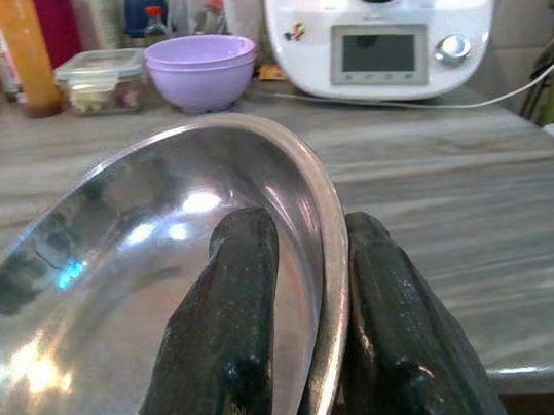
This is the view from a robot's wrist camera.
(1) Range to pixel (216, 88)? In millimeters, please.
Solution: 513
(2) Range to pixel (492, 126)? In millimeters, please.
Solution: 493
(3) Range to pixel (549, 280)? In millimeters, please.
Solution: 260
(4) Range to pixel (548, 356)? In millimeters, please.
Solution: 213
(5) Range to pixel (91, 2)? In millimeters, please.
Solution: 695
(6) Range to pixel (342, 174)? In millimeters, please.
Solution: 390
